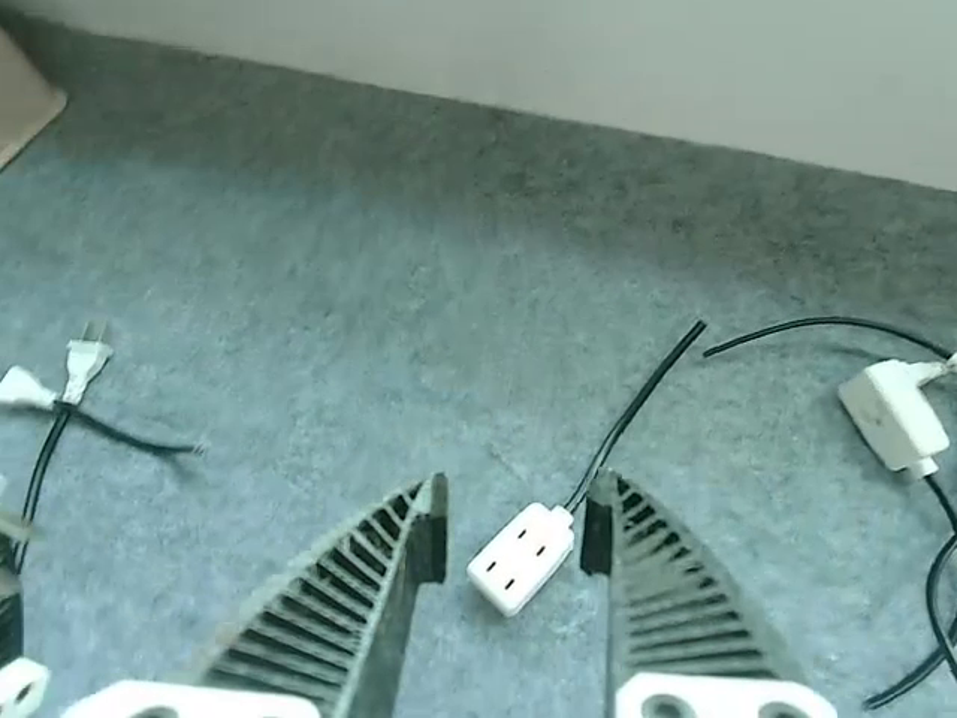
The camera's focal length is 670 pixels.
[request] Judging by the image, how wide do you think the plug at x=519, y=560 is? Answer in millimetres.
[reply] 33
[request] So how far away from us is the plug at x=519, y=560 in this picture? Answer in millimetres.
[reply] 327
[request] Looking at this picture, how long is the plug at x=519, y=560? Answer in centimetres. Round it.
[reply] 6
